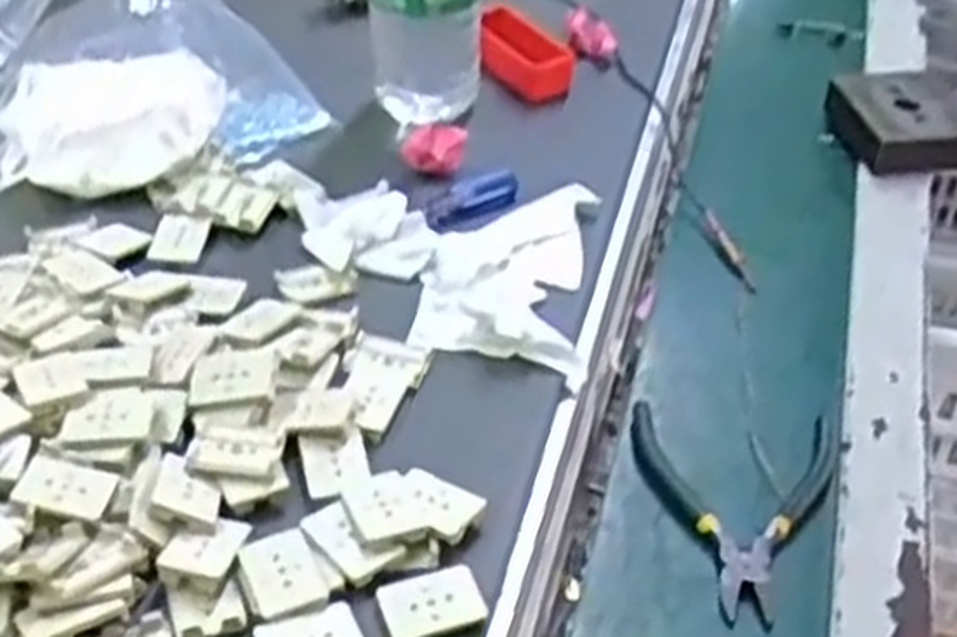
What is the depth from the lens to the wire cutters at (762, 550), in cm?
56.7
